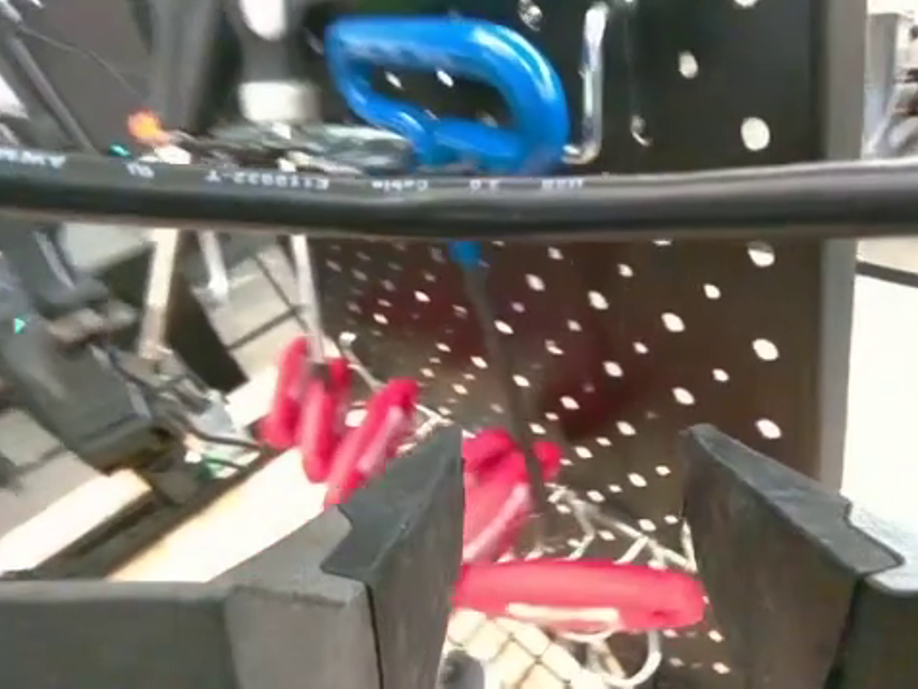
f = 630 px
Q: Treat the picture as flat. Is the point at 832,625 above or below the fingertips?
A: below
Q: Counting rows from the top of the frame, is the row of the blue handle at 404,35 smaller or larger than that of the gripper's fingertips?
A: smaller
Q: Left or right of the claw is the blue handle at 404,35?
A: left
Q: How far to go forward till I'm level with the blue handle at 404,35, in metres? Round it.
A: 0.07m
